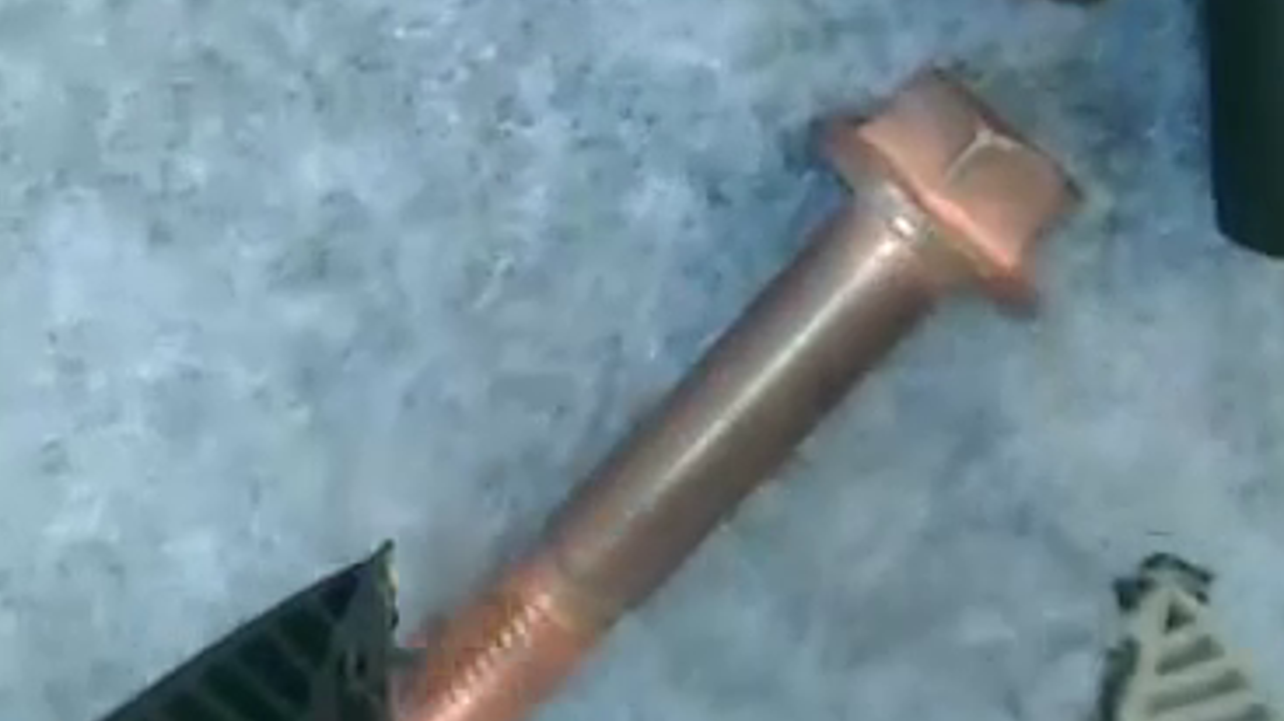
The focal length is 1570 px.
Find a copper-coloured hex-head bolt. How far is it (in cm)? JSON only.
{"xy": [953, 208], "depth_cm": 10.5}
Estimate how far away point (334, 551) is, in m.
0.127
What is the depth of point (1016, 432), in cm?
12.6
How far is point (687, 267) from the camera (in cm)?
11.9
